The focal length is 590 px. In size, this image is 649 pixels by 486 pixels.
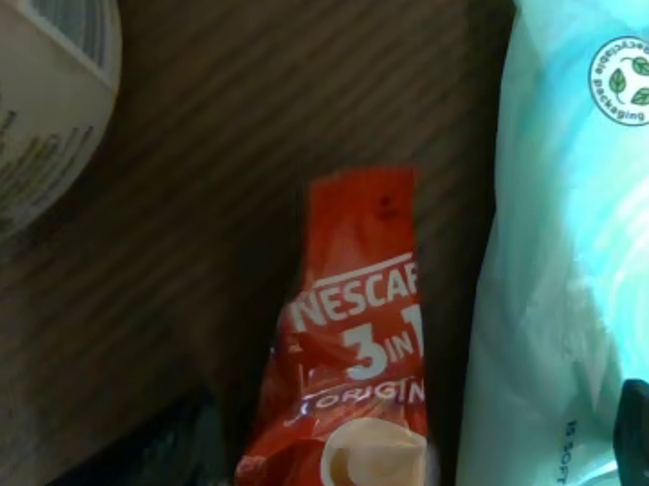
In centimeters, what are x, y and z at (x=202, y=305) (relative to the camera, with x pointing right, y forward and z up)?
(-2.0, 10.1, -1.0)

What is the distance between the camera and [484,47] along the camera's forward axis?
10.4 centimetres

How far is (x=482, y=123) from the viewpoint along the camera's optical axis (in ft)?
0.34

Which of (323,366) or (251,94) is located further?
(251,94)

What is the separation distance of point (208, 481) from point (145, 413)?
15mm

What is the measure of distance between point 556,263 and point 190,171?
6.1 cm

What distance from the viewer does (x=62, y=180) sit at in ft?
0.27

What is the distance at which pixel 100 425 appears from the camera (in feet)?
0.33

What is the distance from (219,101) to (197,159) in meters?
0.01

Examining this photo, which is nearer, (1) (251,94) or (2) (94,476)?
(2) (94,476)

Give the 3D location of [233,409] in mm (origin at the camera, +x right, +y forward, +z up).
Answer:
(-15, 103, -28)

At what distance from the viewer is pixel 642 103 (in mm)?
84

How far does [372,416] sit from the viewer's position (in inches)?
3.01

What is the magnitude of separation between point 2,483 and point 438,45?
0.10 meters

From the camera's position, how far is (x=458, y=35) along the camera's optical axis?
0.10 meters

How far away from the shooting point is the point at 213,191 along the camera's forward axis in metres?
0.10

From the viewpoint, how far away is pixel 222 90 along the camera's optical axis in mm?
100

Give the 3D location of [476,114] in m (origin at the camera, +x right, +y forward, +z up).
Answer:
(0.028, 0.104, 0.024)

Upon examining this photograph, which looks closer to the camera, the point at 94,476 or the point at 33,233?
the point at 94,476

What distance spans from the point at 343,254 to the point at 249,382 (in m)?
0.04

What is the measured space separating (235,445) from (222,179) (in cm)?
4.5
